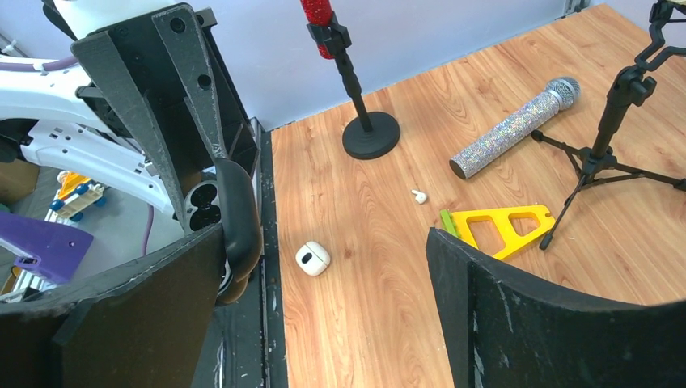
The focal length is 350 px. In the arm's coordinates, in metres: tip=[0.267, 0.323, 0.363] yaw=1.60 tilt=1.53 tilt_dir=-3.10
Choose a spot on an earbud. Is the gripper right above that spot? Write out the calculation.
Earbud: pixel (420, 197)
Where the gripper would land: (420, 373)
Gap right in the image ~ 0.034 m
Gap up in the image ~ 0.245 m
Image right, in the arm's axes = (cos(yaw), sin(yaw)) = (cos(1.60), sin(1.60)) = (-0.029, 1.000)
Image up, in the arm's axes = (-sin(yaw), cos(yaw)) = (-1.000, -0.029)
Move = gap right * image right + gap up * image up = 0.034 * (-0.029, 1.000) + 0.245 * (-1.000, -0.029) = (-0.246, 0.027) m
New position = tip + move = (0.267, 0.323) + (-0.246, 0.027) = (0.021, 0.350) m
Distance to move = sqrt((-0.246)**2 + 0.027**2) = 0.247 m
Lined up (within 0.02 m)? 0.247 >= 0.02, so no
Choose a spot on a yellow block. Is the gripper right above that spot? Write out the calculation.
Yellow block: pixel (501, 216)
Where the gripper would land: (420, 373)
Gap right in the image ~ 0.137 m
Gap up in the image ~ 0.185 m
Image right, in the arm's axes = (cos(yaw), sin(yaw)) = (cos(1.60), sin(1.60)) = (-0.029, 1.000)
Image up, in the arm's axes = (-sin(yaw), cos(yaw)) = (-1.000, -0.029)
Move = gap right * image right + gap up * image up = 0.137 * (-0.029, 1.000) + 0.185 * (-1.000, -0.029) = (-0.189, 0.132) m
New position = tip + move = (0.267, 0.323) + (-0.189, 0.132) = (0.078, 0.455) m
Distance to move = sqrt((-0.189)**2 + 0.132**2) = 0.231 m
Lined up (within 0.02 m)? 0.231 >= 0.02, so no
